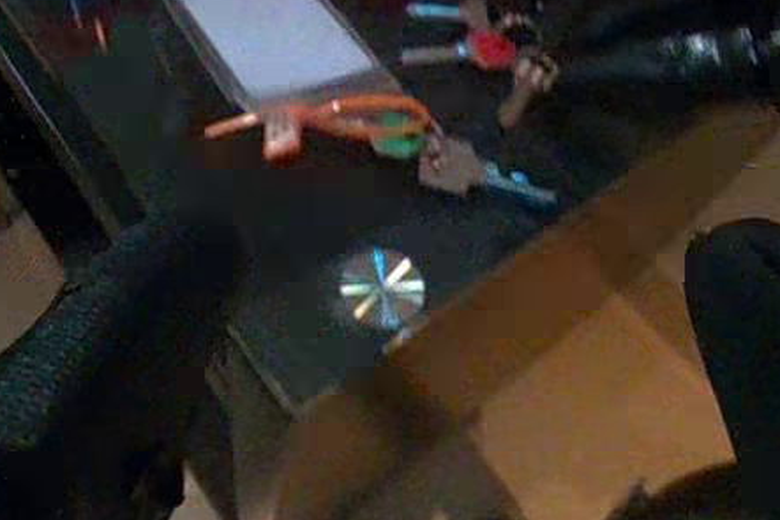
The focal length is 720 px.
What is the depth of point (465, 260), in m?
0.270
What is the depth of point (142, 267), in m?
0.078
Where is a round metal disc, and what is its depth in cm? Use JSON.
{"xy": [380, 281], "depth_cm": 26.2}
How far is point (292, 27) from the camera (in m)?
0.315
